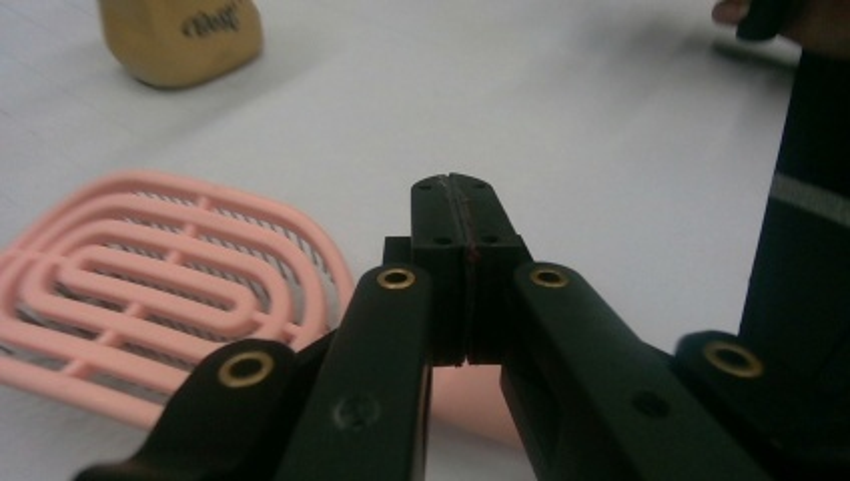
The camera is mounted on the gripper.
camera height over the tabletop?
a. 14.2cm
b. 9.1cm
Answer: a.
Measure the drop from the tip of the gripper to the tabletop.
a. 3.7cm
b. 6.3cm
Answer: b.
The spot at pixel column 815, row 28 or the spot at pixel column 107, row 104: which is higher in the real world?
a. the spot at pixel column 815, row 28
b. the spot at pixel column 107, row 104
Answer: a.
